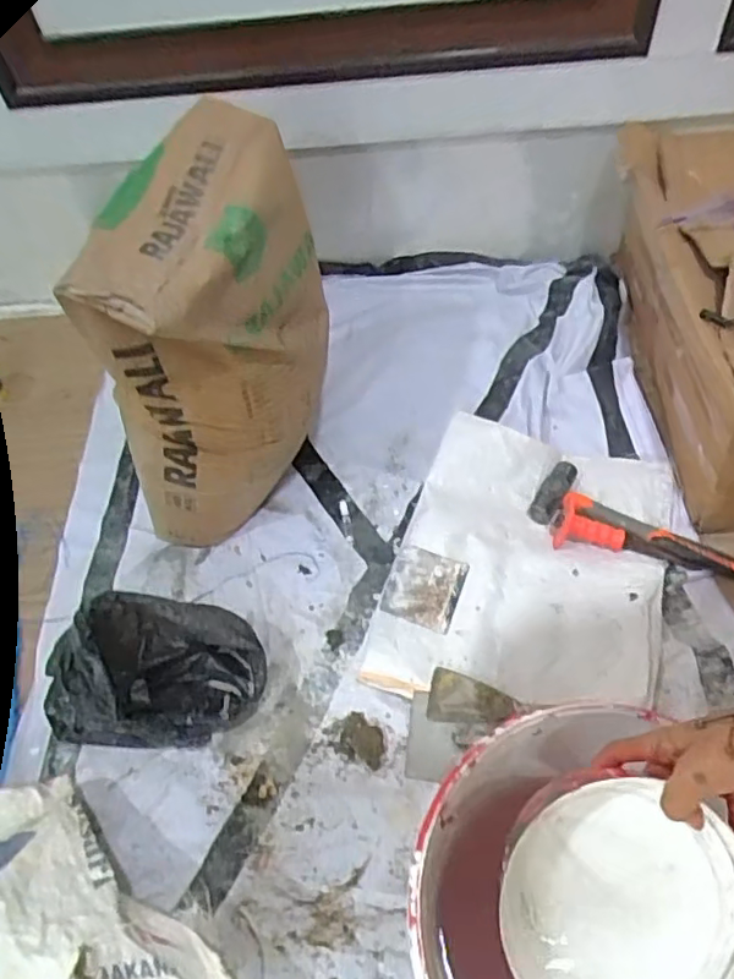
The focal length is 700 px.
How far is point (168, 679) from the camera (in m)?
0.832
